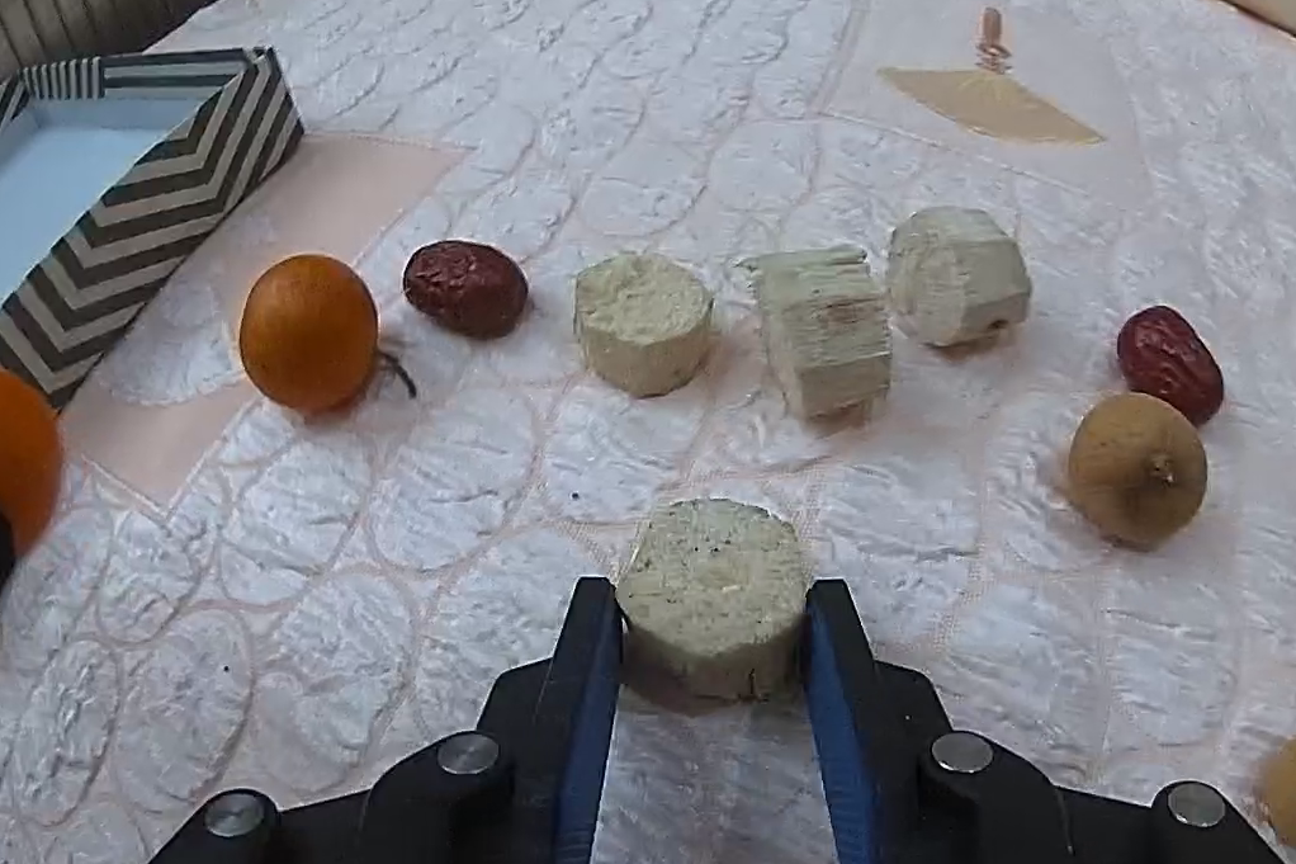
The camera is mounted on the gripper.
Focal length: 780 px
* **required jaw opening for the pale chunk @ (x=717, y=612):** 2.7 centimetres.
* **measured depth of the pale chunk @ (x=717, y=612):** 11.1 centimetres.
